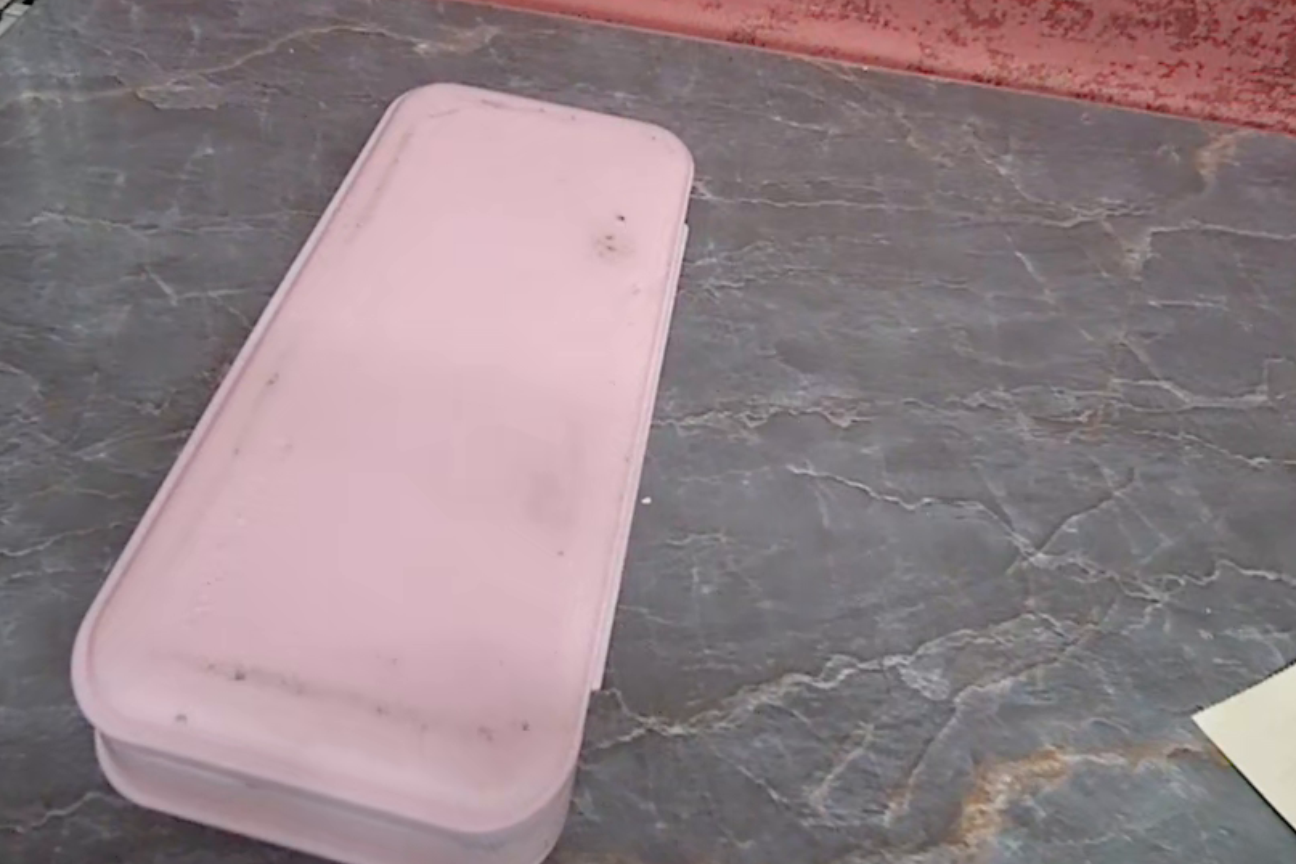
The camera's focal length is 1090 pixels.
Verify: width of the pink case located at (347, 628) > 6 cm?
yes

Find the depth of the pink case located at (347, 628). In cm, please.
roughly 19.0 cm

